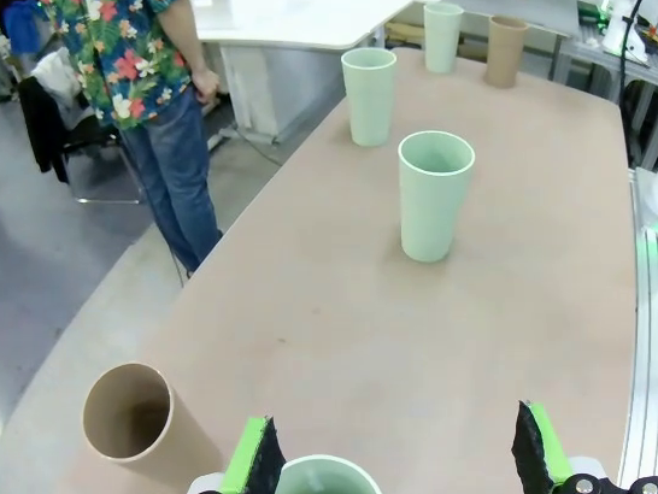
1. How wide does the mint cup seen at (435, 157) measure? Roughly is fine.
The mint cup seen at (435, 157): about 76mm.
2. The tan cup seen at (507, 30) to the corner green cup seen at (368, 66), how far? Roughly is fine.
About 353mm.
3. Range to the corner green cup seen at (368, 66)? Roughly is fine.
684mm or so.
4. Which is the closer of the two, the mint cup seen at (435, 157) or the tan cup seen at (507, 30)?
The mint cup, I think.
